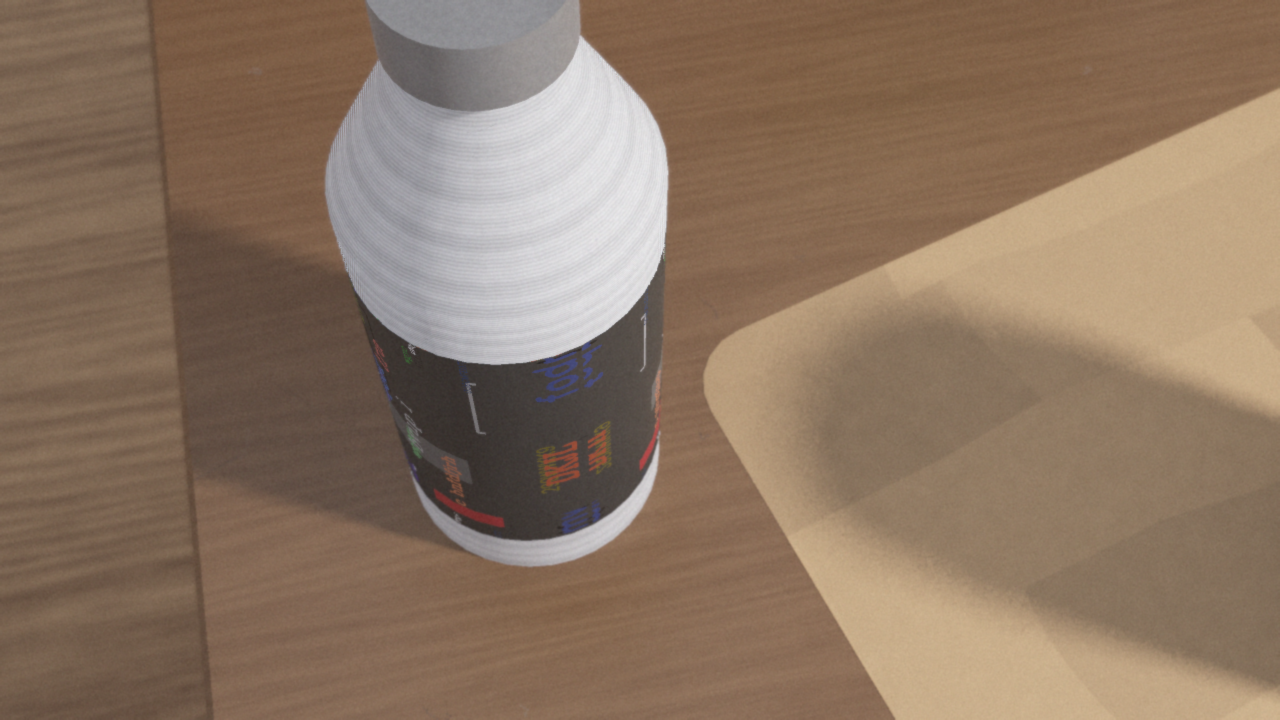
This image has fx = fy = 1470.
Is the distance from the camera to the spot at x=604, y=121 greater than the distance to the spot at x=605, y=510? no
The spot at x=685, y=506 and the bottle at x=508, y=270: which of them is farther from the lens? the spot at x=685, y=506
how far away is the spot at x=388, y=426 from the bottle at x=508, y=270 4.9 inches
